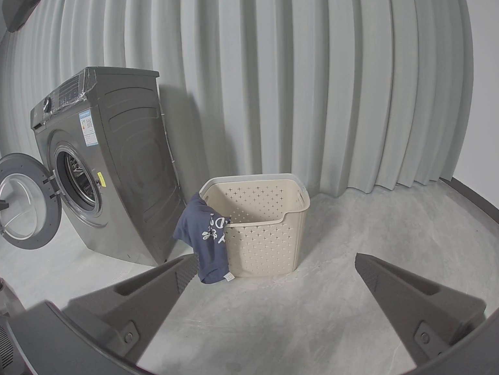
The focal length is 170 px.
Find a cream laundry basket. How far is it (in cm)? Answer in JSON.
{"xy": [266, 208], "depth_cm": 76.1}
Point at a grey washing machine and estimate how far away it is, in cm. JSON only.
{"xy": [133, 216], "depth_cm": 50.4}
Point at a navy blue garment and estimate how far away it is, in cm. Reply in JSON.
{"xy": [199, 227], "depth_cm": 45.4}
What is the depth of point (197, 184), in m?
1.07
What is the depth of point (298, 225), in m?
0.52
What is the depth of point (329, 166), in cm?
106.4
